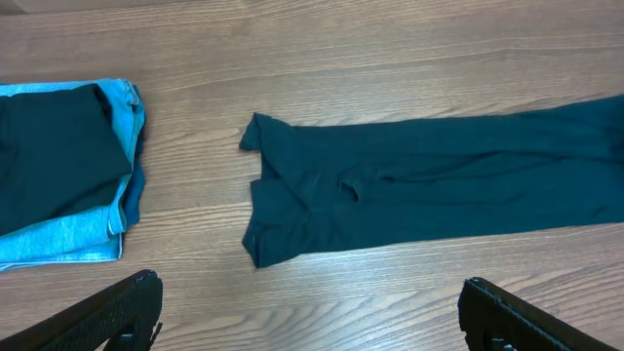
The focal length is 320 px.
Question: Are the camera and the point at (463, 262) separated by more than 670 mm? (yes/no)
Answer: no

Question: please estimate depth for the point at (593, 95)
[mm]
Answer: I'd estimate 554 mm.

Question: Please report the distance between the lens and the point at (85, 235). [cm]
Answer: I'd estimate 41 cm.

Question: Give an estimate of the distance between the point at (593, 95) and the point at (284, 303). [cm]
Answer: It's about 64 cm.

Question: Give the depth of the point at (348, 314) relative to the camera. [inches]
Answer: Depth: 18 in.

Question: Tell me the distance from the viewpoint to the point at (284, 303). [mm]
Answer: Roughly 457 mm.

